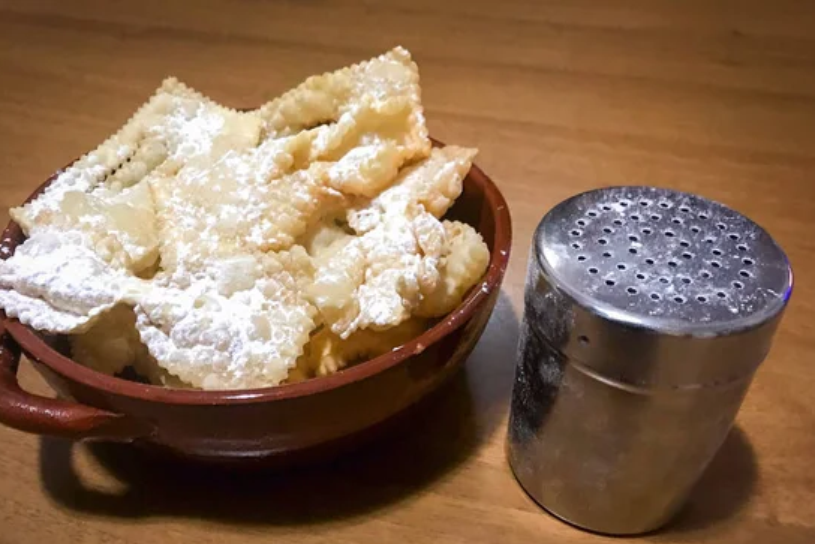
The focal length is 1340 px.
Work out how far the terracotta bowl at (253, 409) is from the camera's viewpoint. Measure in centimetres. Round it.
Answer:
Its depth is about 36cm.
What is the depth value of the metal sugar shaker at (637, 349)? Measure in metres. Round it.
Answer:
Depth: 0.34m.
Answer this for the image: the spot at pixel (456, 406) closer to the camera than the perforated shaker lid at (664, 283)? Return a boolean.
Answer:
False
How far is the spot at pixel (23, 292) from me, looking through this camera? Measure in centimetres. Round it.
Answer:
38cm.
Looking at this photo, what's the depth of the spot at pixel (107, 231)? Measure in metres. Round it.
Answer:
Close to 0.39m.
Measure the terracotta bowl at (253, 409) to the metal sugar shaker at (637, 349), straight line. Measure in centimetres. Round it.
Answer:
That's roughly 10cm.
